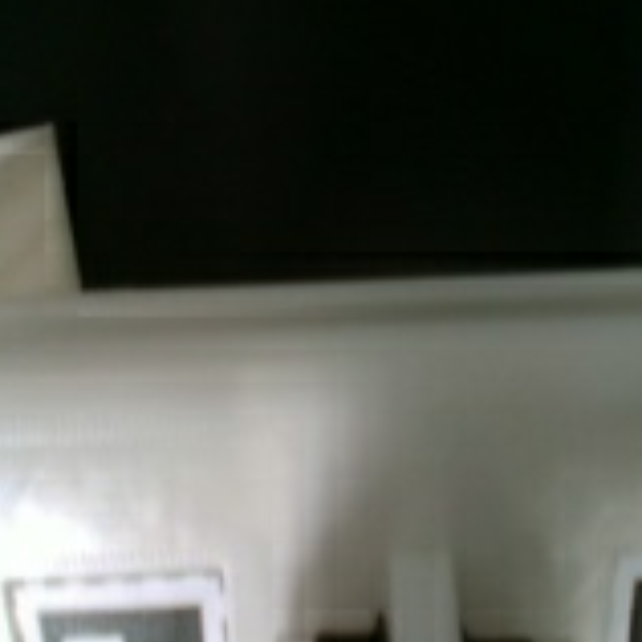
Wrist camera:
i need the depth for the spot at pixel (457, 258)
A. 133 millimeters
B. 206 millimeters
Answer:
A
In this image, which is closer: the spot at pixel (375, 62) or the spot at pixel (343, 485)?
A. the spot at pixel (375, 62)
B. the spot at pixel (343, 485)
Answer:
B
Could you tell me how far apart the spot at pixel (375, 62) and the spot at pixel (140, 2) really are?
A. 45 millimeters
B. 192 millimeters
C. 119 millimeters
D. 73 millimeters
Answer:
A
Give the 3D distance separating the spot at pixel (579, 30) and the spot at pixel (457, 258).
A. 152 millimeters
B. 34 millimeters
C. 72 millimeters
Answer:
B
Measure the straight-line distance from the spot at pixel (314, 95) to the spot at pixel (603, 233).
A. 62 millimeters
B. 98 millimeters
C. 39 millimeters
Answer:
A
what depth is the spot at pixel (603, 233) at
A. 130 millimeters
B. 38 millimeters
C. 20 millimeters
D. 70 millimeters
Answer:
A
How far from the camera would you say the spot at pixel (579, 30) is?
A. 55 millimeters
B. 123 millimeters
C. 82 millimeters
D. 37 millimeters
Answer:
B
